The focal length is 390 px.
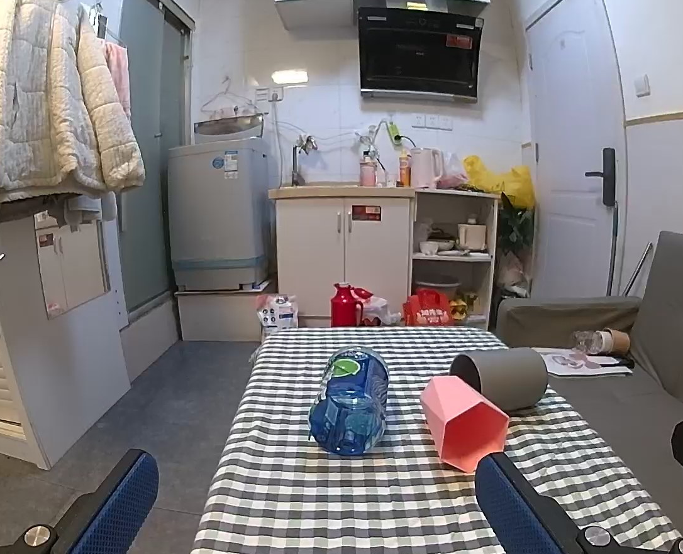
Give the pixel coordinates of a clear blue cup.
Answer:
[351, 401]

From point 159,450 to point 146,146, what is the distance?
4.807 ft

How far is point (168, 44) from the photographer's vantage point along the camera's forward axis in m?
1.871

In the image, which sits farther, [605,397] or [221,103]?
[221,103]

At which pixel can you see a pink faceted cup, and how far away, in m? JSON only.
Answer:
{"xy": [462, 423], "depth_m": 0.292}

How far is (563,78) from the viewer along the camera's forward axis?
1.635 metres

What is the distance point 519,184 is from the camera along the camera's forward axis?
2.025 meters

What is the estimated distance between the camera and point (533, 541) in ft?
0.209

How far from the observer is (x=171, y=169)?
185.5 cm

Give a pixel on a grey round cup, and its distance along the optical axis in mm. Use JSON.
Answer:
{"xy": [503, 377], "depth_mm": 365}

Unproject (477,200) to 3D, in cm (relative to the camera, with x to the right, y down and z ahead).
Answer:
(79.7, -47.1, 217.1)

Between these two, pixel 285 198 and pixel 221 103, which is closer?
pixel 285 198

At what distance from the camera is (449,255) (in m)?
2.091

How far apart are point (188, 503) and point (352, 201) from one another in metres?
1.572

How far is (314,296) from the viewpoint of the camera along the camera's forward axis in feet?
6.753

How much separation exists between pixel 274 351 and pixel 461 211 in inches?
74.34

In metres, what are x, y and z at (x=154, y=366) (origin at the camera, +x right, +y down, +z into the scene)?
(-0.907, 0.411, 1.682)

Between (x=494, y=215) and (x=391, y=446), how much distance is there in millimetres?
1968

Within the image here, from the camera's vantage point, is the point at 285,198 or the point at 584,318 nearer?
the point at 584,318

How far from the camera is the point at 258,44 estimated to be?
2182mm
